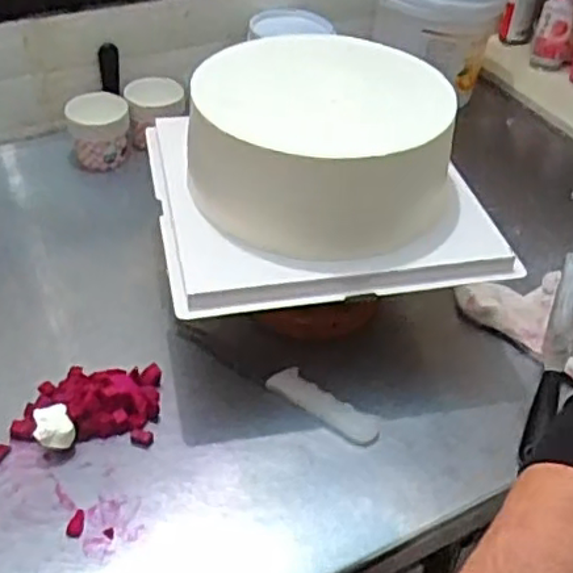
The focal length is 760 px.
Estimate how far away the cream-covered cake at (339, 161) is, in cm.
77.1
